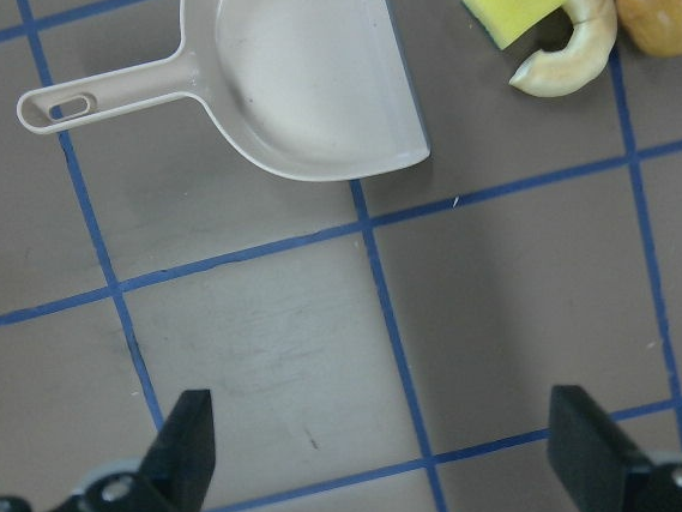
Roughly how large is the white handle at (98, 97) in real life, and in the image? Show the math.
True size ≈ 13.0 cm
Edges: (18, 118), (197, 72)
Size in the image = √((197 - 18)² + (118 - 72)²) = 185 px
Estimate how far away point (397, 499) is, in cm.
54.1
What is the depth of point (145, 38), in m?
0.484
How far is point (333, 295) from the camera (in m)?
0.512
